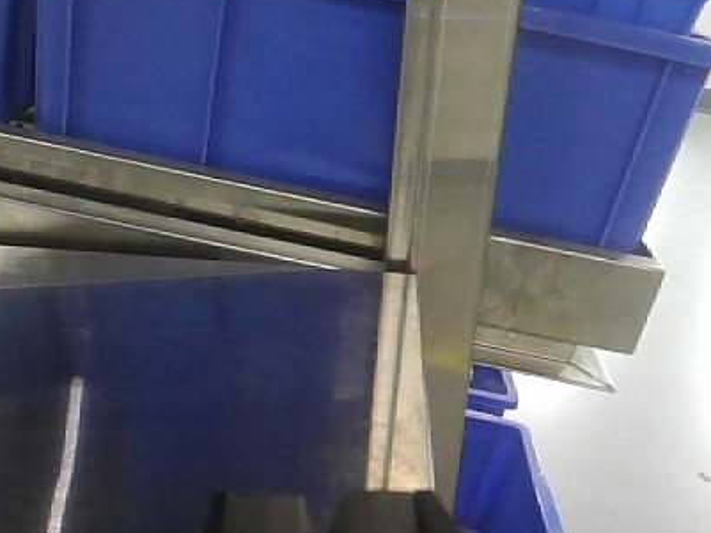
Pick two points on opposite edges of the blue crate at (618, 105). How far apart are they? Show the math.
Physical span ≈ 14.7 cm
Endpoints: (593, 244), (633, 26)
Apparent span = sqrt((633 - 593)^2 + (244 - 26)^2) = 222 px
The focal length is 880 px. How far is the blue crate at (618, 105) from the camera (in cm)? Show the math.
Depth = focal length * physical span / apparent span = 880 * 14.7 / 222 = 58.3 cm
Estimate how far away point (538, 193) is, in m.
0.610
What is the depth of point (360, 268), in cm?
60.8
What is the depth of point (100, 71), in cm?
58.0
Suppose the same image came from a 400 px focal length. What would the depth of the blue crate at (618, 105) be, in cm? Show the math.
Depth = focal length * physical span / apparent span = 400 * 14.7 / 222 = 26.5 cm
